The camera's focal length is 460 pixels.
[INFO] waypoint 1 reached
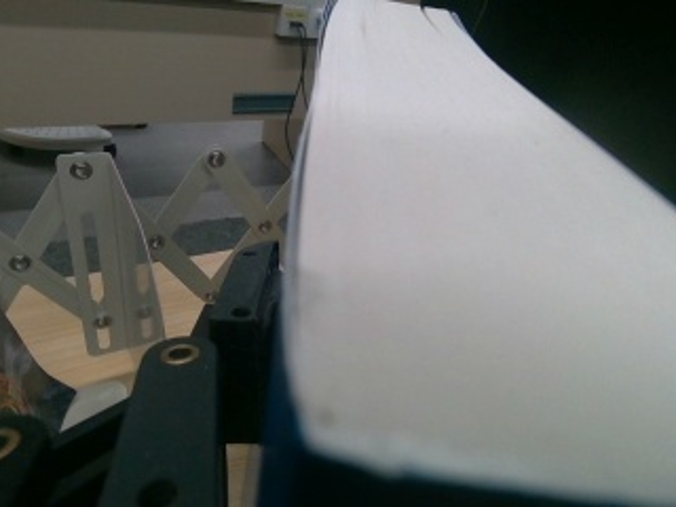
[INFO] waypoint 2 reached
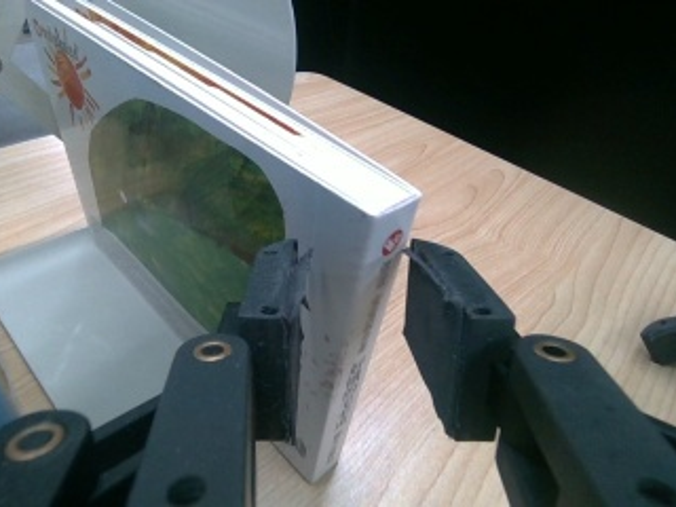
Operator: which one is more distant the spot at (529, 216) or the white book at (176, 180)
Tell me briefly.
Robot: The spot at (529, 216), it's more distant.
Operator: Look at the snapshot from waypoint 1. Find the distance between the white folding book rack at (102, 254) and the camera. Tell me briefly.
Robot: About 23.5 centimeters.
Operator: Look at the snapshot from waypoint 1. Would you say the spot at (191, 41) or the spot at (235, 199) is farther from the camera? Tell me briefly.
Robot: The spot at (191, 41) sits farther back.
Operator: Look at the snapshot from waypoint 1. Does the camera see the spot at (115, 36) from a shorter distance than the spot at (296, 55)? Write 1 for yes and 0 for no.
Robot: 1
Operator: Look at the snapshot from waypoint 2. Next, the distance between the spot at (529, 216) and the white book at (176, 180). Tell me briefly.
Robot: Around 27.5 centimeters.
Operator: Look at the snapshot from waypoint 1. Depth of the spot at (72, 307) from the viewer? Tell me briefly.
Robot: Maybe 24.9 centimeters.
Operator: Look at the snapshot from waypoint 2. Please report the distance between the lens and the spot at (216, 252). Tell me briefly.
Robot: That's 15.3 centimeters.
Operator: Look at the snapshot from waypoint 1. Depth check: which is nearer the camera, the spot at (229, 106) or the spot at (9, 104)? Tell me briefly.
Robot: The spot at (9, 104), it seems.
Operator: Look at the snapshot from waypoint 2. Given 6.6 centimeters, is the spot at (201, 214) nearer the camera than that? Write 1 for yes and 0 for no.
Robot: 0
